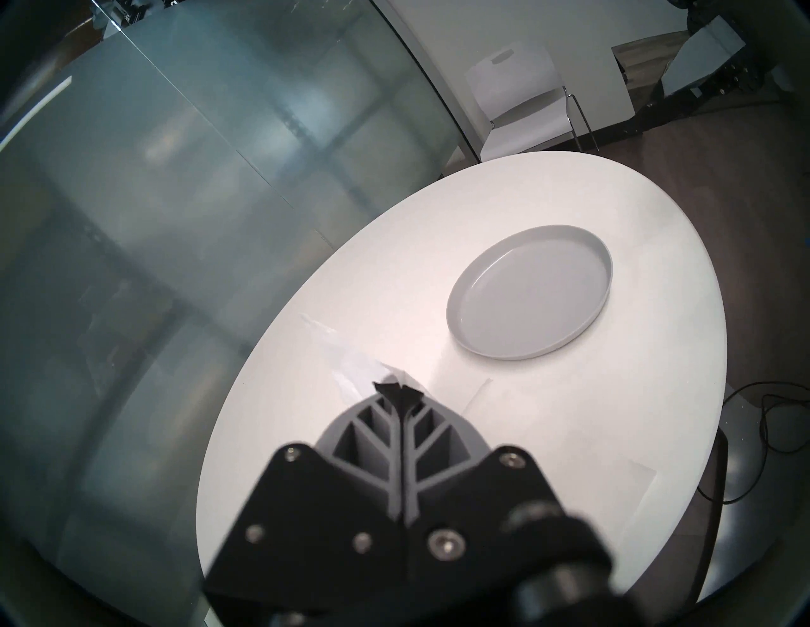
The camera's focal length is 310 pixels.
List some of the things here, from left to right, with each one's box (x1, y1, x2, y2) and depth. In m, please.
- gray oval tray: [446, 225, 612, 360]; 0.333 m
- white plastic chair: [465, 41, 599, 161]; 1.480 m

